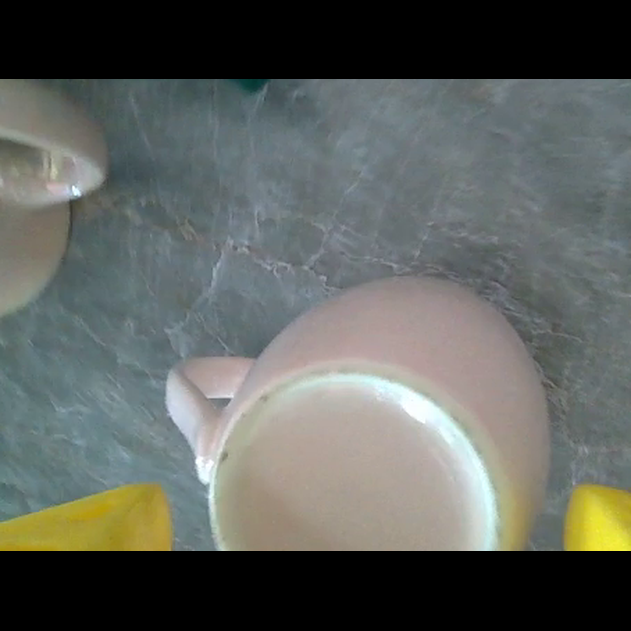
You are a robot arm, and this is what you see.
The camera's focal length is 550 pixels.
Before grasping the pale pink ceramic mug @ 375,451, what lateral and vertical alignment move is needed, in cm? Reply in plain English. The move is 0.1cm to the right and 1.1cm up.
